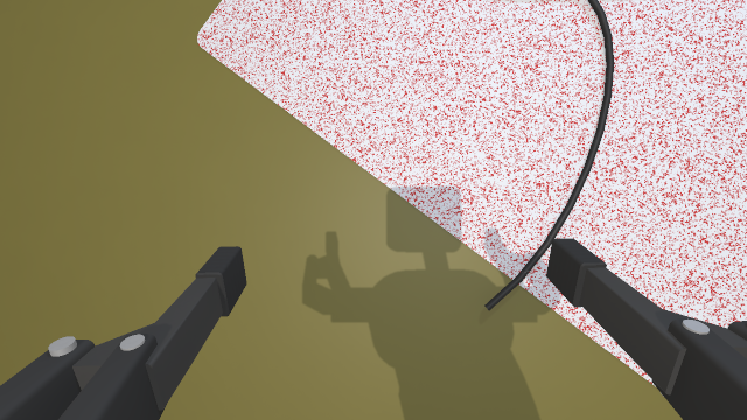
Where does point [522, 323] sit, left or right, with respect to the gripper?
It's right for point [522, 323].

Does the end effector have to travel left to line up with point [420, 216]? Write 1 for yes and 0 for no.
0

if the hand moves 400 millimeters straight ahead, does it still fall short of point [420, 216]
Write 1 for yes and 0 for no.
0

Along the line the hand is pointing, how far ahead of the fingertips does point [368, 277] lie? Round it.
16 centimeters.

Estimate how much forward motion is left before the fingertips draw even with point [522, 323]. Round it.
Something like 13 centimeters.

